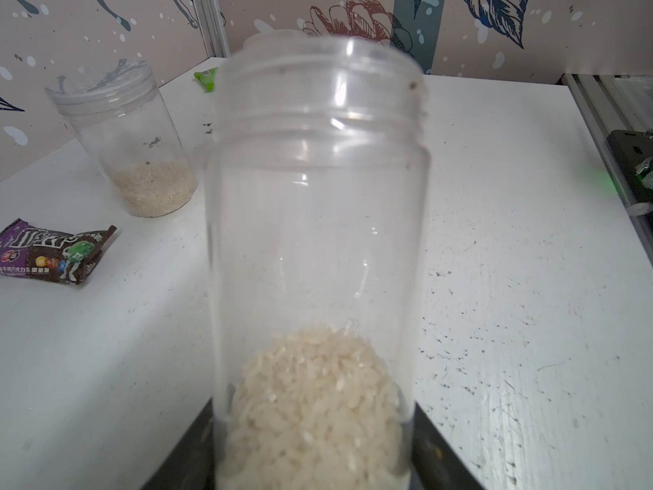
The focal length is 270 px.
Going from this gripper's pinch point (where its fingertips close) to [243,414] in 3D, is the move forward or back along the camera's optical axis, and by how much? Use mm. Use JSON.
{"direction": "back", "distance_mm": 29}

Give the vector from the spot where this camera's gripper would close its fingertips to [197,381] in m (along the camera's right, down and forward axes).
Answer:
(-0.084, 0.040, 0.091)

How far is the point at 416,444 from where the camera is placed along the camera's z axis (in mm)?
73

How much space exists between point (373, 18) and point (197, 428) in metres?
0.655

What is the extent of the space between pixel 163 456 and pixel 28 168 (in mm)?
433

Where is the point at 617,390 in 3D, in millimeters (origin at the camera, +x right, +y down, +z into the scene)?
(183, 85, 186)

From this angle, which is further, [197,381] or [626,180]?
[626,180]

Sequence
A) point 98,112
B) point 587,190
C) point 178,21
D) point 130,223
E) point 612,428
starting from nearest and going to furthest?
point 612,428 < point 98,112 < point 130,223 < point 587,190 < point 178,21

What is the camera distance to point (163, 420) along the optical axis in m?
0.172

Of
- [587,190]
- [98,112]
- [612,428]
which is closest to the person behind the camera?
[612,428]

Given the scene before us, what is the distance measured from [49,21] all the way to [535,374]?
2.314 ft

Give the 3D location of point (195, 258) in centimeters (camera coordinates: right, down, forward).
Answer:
(-12.4, 1.2, 25.4)

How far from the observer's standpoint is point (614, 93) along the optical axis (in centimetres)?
44.1

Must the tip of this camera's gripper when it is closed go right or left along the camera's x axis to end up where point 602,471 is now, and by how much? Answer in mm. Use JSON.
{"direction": "right", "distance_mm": 155}

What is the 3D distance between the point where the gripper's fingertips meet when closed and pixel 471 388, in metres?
0.140

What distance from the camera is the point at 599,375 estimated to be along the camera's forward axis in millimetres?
192

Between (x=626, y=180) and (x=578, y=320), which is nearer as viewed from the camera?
(x=578, y=320)

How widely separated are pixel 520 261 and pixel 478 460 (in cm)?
15.6

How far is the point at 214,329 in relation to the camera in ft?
0.718

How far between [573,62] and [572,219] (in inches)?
14.93

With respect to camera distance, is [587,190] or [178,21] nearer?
[587,190]

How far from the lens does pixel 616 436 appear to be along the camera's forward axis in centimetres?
17.2

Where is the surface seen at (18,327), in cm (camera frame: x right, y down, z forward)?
(-25.3, 6.4, 21.1)

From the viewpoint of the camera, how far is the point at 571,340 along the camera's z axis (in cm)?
20.7

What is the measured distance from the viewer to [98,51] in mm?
445

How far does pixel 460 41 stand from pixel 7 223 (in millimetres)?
721

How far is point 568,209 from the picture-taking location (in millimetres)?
290
